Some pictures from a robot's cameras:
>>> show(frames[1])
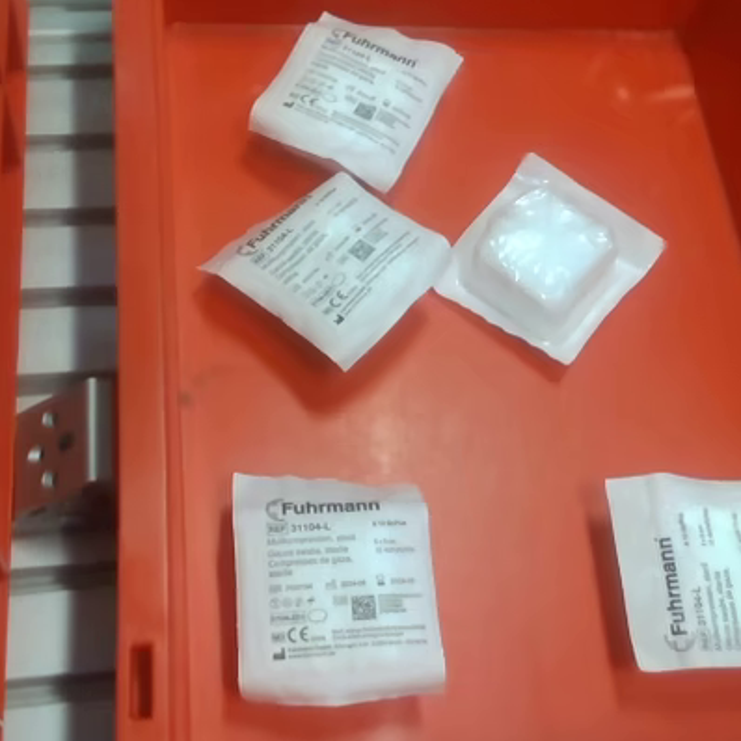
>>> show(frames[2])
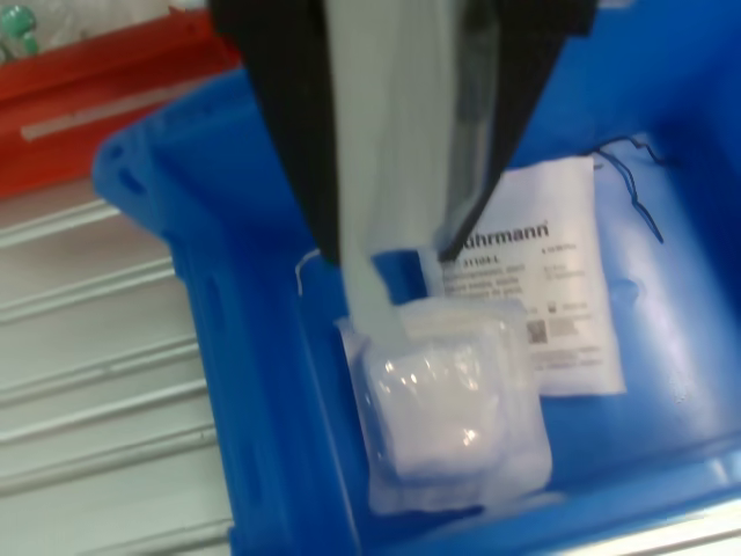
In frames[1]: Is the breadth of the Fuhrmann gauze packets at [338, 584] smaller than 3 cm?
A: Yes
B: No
B: No
